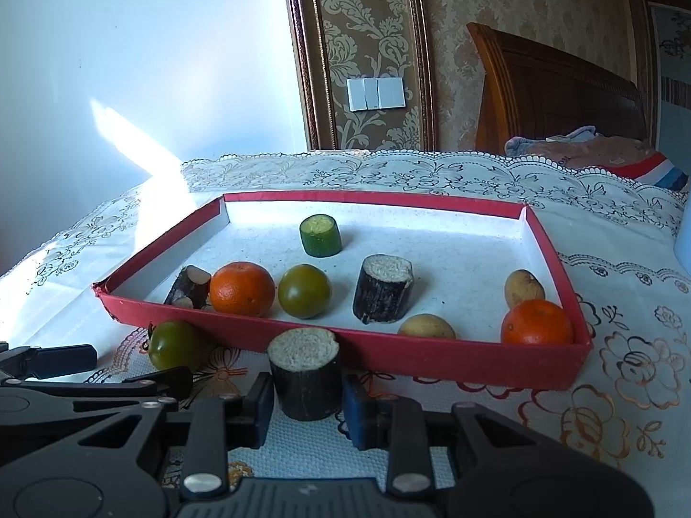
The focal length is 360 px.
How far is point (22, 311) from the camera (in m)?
0.300
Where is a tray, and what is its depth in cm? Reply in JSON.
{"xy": [462, 245], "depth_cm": 28.3}
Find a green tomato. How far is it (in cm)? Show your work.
Position in the image: (305, 286)
Edge pixels: (279, 283), (329, 300)
Size in pixels = √((329 - 279)² + (300 - 283)²) = 53 px
True size ≈ 3.3 cm
Depth = focal length × true size / size in pixels = 360 × 3.3 / 53 = 22.4 cm
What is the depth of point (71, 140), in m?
0.690
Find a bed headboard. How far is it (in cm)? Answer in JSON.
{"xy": [538, 91], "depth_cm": 93.2}
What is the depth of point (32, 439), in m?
0.080
